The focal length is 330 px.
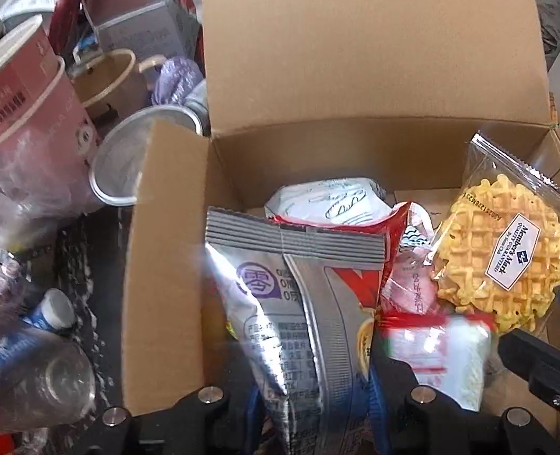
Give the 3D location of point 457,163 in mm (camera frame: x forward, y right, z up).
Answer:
(207, 127, 48)

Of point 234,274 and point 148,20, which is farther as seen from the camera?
point 148,20

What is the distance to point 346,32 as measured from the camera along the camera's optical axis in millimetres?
155

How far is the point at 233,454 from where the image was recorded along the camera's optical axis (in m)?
0.062

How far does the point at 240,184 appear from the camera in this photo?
0.712ft

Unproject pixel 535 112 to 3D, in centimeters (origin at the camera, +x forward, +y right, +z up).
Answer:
(16.0, 17.0, 8.3)

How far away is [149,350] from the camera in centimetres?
10.7

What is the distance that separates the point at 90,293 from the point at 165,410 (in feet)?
0.695

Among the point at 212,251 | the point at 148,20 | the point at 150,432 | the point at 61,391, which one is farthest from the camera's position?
the point at 148,20

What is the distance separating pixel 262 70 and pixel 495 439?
18.7 cm

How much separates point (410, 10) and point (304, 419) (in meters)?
0.204

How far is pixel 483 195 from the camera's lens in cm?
15.6

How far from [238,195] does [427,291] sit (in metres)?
0.140

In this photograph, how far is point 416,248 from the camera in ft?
0.580

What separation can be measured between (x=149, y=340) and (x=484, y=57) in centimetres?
23.3

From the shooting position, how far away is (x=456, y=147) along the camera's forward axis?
0.191 metres

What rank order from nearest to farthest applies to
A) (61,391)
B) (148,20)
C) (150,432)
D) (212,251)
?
(150,432), (212,251), (61,391), (148,20)

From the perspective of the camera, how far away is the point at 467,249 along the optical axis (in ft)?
0.490

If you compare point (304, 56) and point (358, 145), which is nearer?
point (304, 56)

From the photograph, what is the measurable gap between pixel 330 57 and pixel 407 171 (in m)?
0.101

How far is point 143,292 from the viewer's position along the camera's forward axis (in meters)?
0.115

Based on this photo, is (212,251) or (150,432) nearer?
(150,432)

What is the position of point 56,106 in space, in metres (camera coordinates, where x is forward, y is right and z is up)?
(0.176, -0.158, 0.086)
